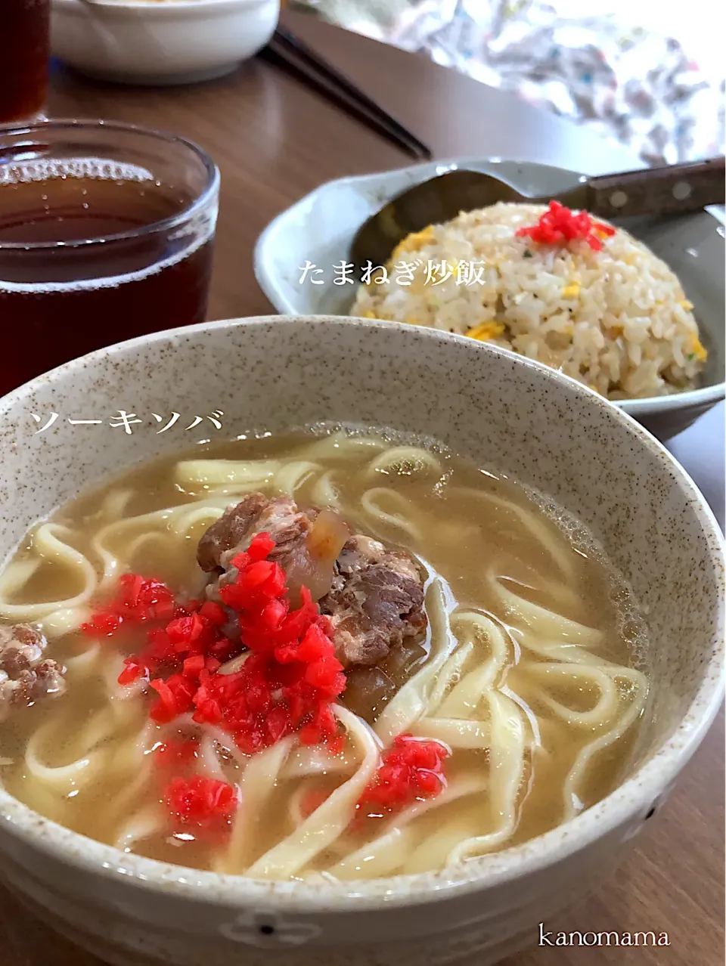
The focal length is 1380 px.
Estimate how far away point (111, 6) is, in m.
0.682
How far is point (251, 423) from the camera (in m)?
0.495
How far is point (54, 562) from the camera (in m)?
0.458
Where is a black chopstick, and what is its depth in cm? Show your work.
Position in the image: (340, 89)
Edge pixels: (273, 38), (431, 156)
Apparent span = √((431 - 273)² + (156 - 38)²) = 197 px
True span ≈ 10.5 cm
Depth = focal length · true span / apparent span = 1380 · 10.5 / 197 = 73.6 cm
